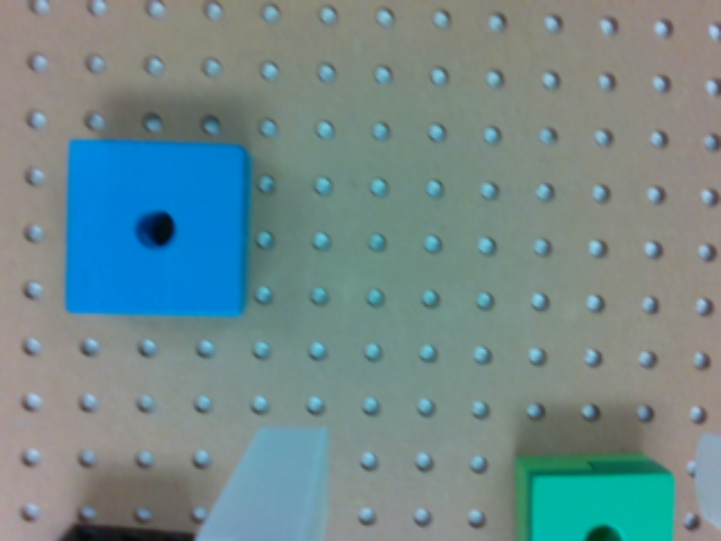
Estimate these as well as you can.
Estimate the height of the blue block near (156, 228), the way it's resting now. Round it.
0.03 meters
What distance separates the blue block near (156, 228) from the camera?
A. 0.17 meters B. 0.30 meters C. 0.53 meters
B. 0.30 meters
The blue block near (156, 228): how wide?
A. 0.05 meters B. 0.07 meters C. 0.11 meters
B. 0.07 meters
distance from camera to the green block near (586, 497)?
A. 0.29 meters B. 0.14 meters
A. 0.29 meters
